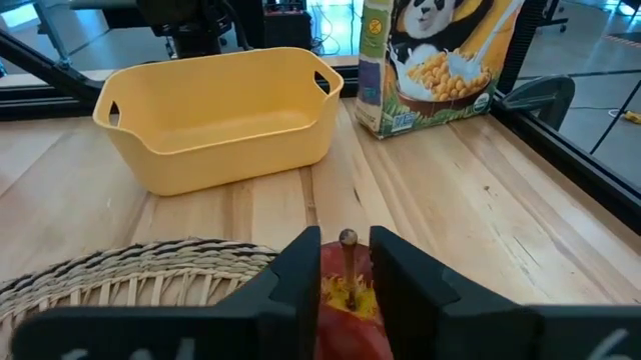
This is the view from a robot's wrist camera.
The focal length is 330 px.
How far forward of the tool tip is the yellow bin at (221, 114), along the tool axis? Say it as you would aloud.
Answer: eleven inches
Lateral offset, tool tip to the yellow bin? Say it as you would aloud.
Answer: five inches left
